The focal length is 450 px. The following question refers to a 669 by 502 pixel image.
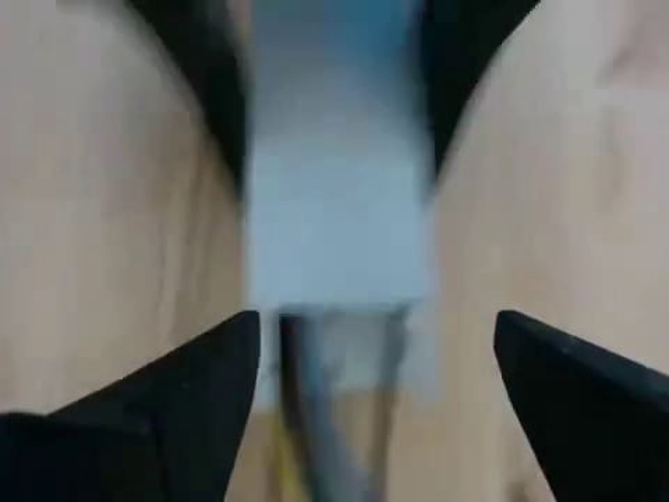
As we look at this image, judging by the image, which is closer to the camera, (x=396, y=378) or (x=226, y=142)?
(x=226, y=142)

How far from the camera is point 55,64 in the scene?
7.06 inches

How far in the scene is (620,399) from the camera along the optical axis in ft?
0.213

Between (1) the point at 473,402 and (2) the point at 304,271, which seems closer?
(2) the point at 304,271

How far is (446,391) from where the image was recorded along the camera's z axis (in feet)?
0.562

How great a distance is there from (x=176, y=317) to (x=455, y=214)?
4.62 inches

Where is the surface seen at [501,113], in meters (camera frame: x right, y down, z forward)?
(0.073, -0.061, 0.200)

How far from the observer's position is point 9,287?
0.525ft

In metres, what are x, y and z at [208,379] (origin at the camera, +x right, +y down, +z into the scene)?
(-0.020, 0.021, 0.071)

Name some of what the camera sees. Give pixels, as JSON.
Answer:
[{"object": "cables", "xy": [324, 398]}]

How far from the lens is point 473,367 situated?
0.175m

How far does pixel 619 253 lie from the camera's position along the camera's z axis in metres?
0.192

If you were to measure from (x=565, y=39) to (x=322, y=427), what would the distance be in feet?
0.671

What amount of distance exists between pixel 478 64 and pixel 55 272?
0.157 m

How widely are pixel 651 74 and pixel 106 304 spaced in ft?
0.855

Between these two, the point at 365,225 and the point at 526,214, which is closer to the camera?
the point at 365,225

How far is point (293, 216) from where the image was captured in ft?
0.414

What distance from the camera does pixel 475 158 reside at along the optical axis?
194mm
